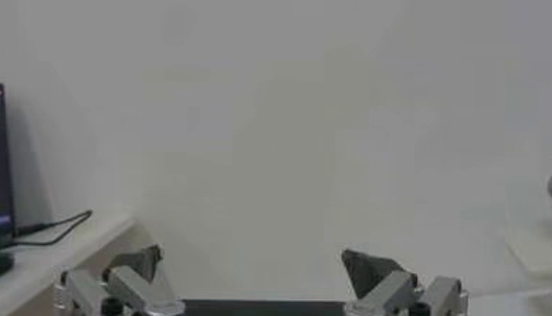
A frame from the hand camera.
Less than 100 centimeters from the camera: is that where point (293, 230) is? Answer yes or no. Yes.
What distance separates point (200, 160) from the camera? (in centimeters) That's 73.7 centimeters.
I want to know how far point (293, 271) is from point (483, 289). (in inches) Estimated: 10.6 inches.
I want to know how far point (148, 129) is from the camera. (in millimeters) 744 millimeters.
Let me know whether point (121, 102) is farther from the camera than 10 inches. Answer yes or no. Yes.
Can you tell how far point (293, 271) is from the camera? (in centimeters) About 73.5 centimeters from the camera.
